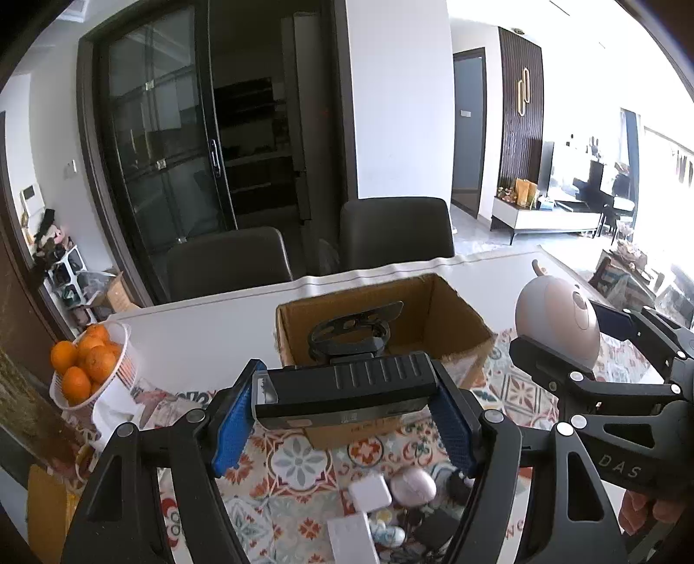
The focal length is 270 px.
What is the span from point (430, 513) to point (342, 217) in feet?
2.555

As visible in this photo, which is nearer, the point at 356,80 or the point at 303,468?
the point at 303,468

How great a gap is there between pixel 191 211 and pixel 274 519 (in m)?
1.551

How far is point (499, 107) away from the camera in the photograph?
71.70 inches

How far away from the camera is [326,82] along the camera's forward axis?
44.85 inches

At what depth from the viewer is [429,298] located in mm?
393

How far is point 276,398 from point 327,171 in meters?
1.584

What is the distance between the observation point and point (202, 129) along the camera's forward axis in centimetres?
106.6

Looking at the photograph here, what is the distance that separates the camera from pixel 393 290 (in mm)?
364

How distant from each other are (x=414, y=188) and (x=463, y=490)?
4.878 feet

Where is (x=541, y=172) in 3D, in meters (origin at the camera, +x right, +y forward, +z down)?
(2.242, 2.180, -1.402)

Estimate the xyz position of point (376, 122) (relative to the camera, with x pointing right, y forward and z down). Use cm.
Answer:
(16.7, 115.7, -88.5)

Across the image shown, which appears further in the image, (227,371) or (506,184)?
(506,184)

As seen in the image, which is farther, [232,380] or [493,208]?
[493,208]

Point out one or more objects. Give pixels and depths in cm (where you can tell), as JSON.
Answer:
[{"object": "pink mouse", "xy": [412, 485], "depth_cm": 24.8}, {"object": "white charger", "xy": [371, 495], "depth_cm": 24.4}, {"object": "ring handle", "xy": [347, 385]}, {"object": "open cardboard box", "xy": [456, 316], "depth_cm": 33.4}]

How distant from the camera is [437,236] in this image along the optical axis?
2.731 ft

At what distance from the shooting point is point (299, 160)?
4.694ft

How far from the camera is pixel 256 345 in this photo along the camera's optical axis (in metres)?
0.488
